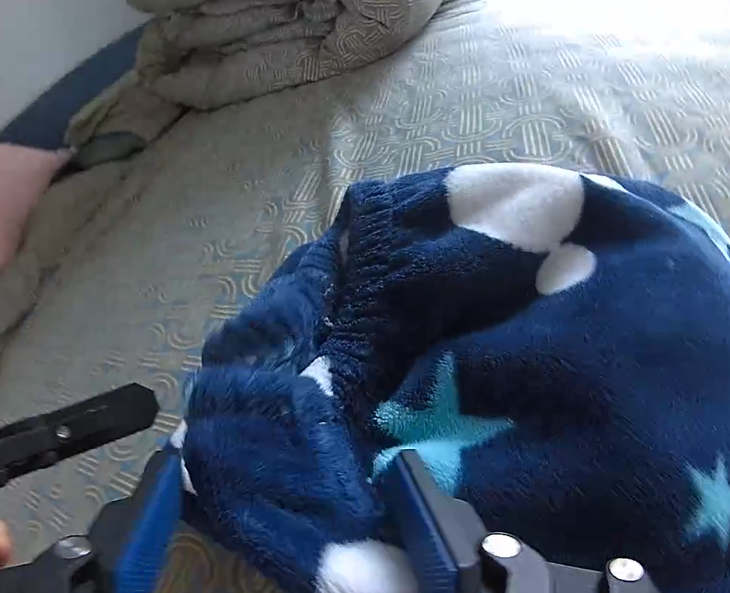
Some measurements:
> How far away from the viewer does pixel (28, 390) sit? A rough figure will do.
~46 cm
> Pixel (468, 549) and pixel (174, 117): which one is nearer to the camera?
pixel (468, 549)
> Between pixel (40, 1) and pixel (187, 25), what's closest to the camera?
pixel (187, 25)
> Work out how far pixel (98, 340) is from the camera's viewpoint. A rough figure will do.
~46 cm
